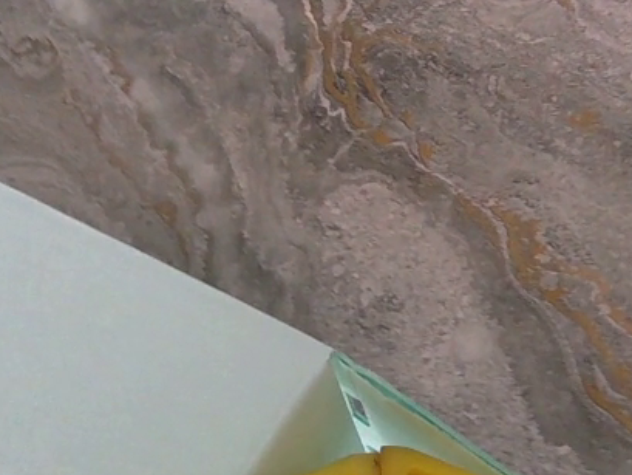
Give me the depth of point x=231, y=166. about 21.1 cm
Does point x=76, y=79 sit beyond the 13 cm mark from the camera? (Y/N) Y
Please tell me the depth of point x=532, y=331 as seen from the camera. about 17.1 cm
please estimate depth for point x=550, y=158 about 17.6 cm
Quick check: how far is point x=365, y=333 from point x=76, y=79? about 14.6 cm
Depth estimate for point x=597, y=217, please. about 17.0 cm
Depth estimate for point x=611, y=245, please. about 16.8 cm
